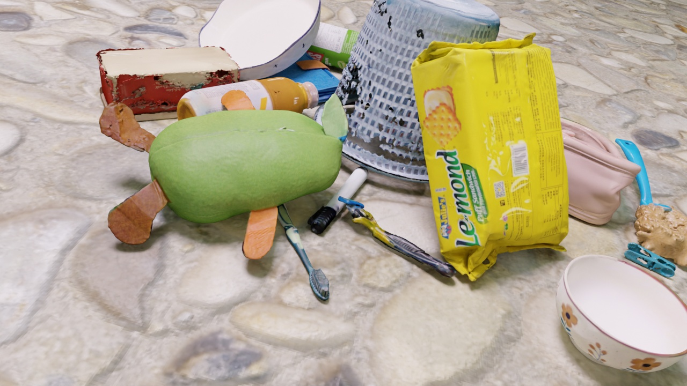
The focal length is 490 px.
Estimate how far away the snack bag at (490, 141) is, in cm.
51.5
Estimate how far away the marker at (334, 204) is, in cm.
55.7
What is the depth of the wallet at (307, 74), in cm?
76.9
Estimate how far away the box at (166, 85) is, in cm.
64.4
